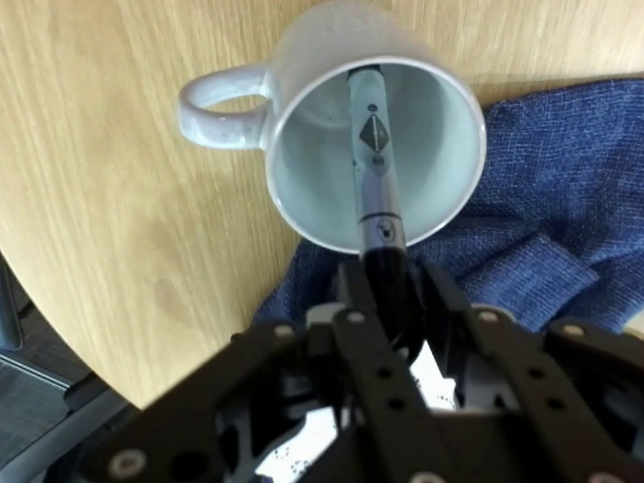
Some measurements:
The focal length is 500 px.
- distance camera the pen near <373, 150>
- about 19.0 cm
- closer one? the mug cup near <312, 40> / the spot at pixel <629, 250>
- the mug cup near <312, 40>
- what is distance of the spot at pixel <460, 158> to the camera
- about 22.4 cm
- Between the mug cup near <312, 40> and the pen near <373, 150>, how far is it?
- about 6.2 cm
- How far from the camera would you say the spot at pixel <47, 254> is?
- about 35.0 cm
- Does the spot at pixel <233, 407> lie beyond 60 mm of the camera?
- yes
